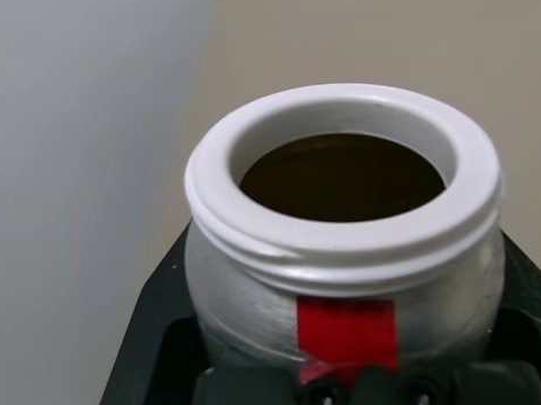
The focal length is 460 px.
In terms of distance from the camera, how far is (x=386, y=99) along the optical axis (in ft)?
0.286

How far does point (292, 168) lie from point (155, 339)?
0.144ft

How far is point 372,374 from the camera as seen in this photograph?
2.43 inches

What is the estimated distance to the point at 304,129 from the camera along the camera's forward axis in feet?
0.307

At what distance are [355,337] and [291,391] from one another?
0.039 ft

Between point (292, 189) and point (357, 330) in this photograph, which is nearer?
point (357, 330)

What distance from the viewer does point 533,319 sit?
0.242 feet

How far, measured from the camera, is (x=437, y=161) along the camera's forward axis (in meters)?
0.085

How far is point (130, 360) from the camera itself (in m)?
0.075

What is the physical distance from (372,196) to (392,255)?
1.48 inches

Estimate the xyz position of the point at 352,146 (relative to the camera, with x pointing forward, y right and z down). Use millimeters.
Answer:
(94, 17, -12)

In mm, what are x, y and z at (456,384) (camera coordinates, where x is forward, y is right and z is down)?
(60, 25, 25)

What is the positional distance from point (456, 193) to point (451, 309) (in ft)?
0.059

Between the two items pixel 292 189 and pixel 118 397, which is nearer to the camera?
pixel 118 397

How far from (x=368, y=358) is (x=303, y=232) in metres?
0.022

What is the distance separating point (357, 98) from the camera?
8.9cm

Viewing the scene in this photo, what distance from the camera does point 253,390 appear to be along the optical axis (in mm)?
63

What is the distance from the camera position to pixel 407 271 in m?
0.062

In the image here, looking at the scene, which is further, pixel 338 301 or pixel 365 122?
pixel 365 122

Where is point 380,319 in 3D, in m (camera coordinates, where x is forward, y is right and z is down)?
(0.066, 0.016, 0.017)
